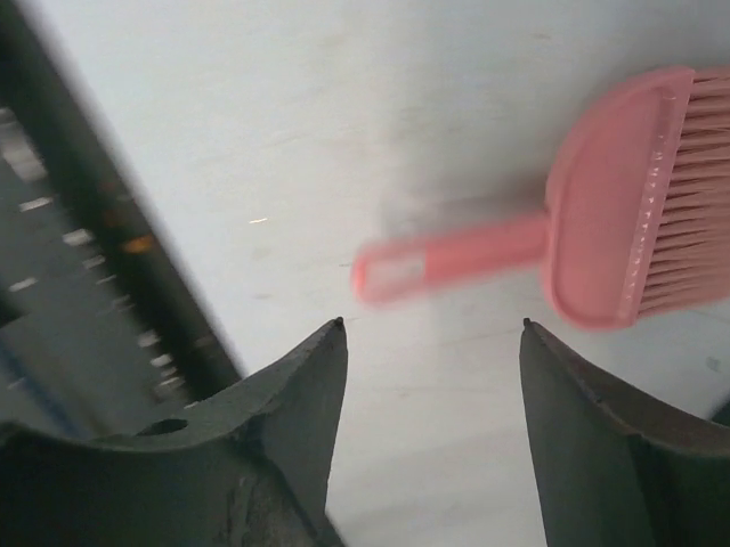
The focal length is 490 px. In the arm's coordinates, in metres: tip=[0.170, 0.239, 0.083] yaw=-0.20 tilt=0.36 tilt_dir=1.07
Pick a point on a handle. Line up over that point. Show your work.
Handle: pixel (405, 267)
Where the gripper would land: (415, 226)
Gap right in the picture: about -0.004 m
Gap up in the picture: about -0.019 m
Picture right, in the arm's axes = (cos(yaw), sin(yaw)) = (cos(-0.20), sin(-0.20)) = (0.980, -0.199)
Picture up, in the arm's axes = (-sin(yaw), cos(yaw)) = (0.199, 0.980)
Move = gap right * picture right + gap up * picture up = -0.004 * (0.980, -0.199) + (-0.019) * (0.199, 0.980) = (-0.008, -0.018) m
Target = tip + move = (0.170, 0.239) + (-0.008, -0.018) = (0.162, 0.221) m
Length of the move = sqrt((-0.008)^2 + (-0.018)^2) = 0.01970 m
Lined up before moving (within 0.02 m)? 0.01970 < 0.02, so yes
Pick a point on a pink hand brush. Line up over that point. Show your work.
Pink hand brush: pixel (638, 238)
Where the gripper would land: (415, 226)
Gap right in the picture: about 0.101 m
Gap up in the picture: about -0.009 m
Picture right, in the arm's axes = (cos(yaw), sin(yaw)) = (cos(-0.20), sin(-0.20)) = (0.980, -0.199)
Picture up, in the arm's axes = (-sin(yaw), cos(yaw)) = (0.199, 0.980)
Move = gap right * picture right + gap up * picture up = 0.101 * (0.980, -0.199) + (-0.009) * (0.199, 0.980) = (0.097, -0.029) m
Target = tip + move = (0.170, 0.239) + (0.097, -0.029) = (0.267, 0.210) m
Length of the move = sqrt(0.097^2 + (-0.029)^2) = 0.101 m
Lined up before moving (within 0.02 m)? 0.101 >= 0.02, so no
